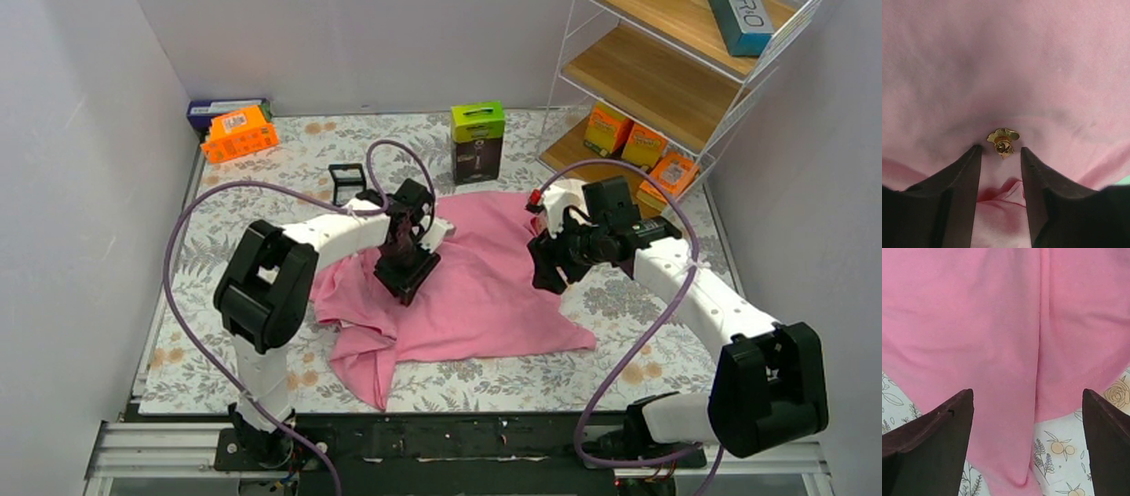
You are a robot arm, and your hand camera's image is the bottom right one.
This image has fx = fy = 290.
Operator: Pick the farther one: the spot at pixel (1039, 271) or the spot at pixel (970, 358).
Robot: The spot at pixel (970, 358).
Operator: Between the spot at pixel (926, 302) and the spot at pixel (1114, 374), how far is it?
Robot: About 16.3 cm.
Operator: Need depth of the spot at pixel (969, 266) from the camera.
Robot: About 23.4 cm.
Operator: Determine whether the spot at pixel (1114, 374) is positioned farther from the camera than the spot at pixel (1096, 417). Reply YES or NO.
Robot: YES.
